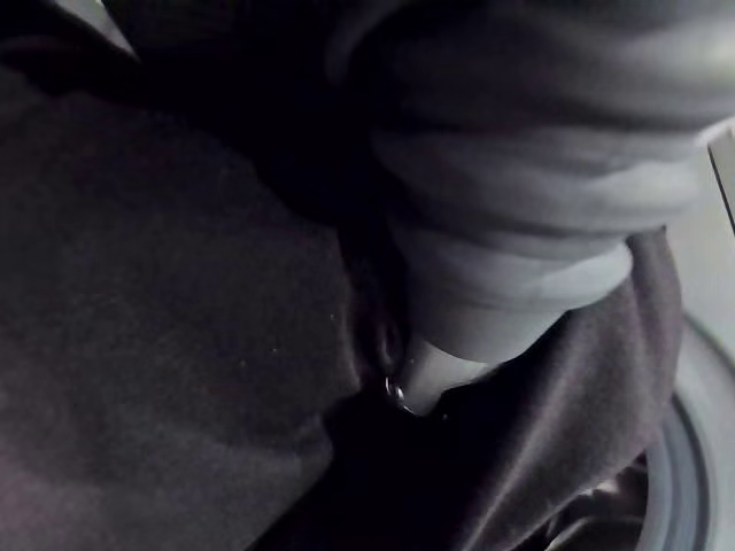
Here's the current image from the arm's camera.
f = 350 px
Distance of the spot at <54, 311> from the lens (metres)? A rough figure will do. 0.08 m.
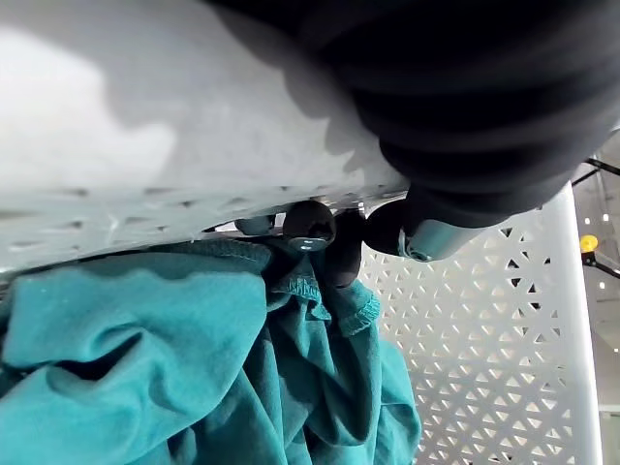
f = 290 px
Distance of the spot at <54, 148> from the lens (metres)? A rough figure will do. 0.04 m.
